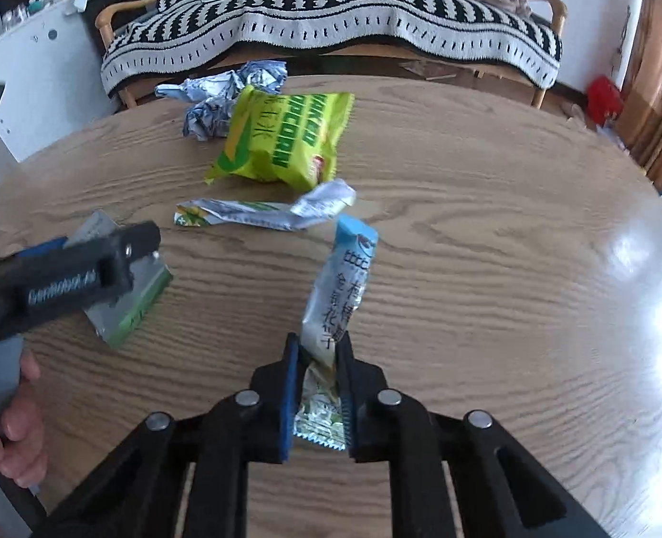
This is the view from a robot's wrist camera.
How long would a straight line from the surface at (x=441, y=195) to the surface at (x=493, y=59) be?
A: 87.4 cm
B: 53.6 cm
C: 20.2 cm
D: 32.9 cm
A
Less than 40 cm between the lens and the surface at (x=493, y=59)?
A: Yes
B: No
B
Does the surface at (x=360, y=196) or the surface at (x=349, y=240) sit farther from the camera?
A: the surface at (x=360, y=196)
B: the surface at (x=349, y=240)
A
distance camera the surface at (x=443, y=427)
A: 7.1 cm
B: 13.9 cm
A
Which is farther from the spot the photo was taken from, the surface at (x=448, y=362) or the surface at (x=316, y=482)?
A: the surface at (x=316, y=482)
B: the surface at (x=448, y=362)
B
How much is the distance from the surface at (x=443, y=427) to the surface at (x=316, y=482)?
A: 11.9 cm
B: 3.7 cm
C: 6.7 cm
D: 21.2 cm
C
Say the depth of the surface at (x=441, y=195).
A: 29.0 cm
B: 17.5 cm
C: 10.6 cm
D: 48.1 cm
B
